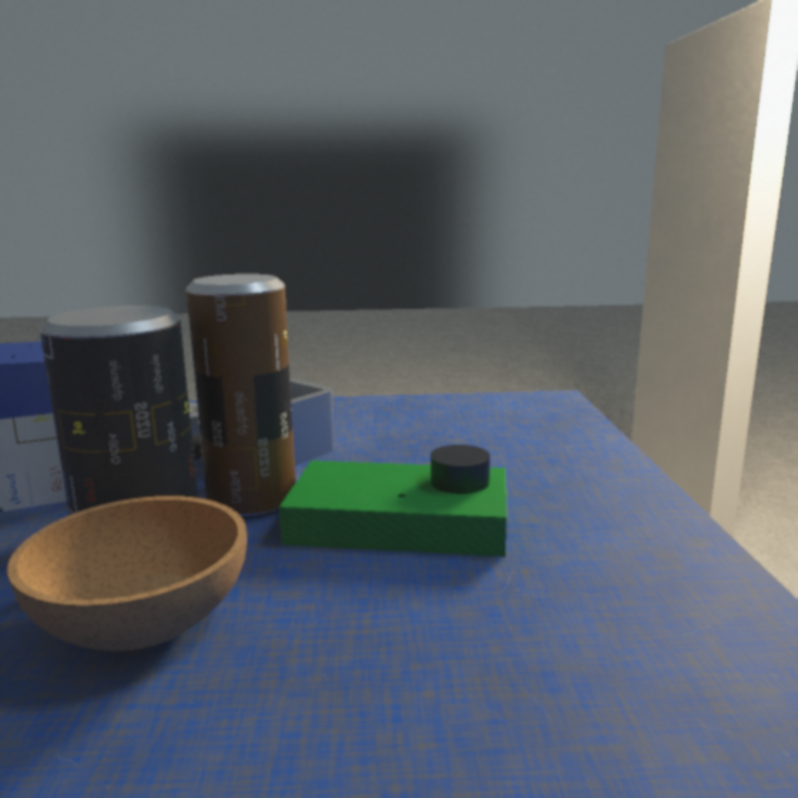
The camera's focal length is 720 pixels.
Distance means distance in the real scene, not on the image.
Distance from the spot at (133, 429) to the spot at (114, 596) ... 78 mm
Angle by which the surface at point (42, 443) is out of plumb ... 0°
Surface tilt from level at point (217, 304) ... 90°
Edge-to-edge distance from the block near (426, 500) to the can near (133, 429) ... 48 mm
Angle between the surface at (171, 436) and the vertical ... 0°
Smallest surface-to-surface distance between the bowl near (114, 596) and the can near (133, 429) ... 9 mm
